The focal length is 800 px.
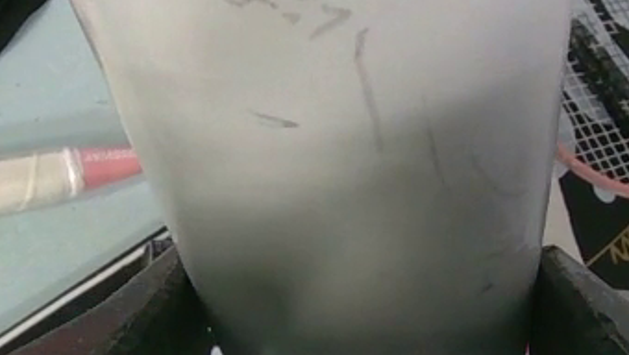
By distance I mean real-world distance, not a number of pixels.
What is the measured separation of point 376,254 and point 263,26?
0.119ft

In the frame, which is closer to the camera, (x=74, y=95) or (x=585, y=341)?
(x=585, y=341)

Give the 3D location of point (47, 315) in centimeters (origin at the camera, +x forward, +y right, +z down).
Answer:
(36.5, -11.8, 6.1)

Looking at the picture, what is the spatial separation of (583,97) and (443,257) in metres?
0.473

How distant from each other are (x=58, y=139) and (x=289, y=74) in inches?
13.93

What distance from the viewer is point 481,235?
0.107 meters

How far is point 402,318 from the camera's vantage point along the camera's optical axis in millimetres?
111

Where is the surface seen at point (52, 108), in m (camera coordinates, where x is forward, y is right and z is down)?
(0.419, -0.134, -0.036)

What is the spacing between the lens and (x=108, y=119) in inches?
16.84

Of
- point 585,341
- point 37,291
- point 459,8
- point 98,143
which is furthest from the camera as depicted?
point 98,143

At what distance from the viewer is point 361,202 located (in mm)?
95

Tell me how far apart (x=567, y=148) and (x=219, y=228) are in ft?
1.472

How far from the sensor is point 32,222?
0.389 metres

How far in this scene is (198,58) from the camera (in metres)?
0.083

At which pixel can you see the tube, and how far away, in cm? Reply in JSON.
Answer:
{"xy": [341, 89], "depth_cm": 8.4}

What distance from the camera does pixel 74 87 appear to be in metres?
0.428

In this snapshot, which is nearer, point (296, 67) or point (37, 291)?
point (296, 67)

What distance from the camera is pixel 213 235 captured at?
107 mm
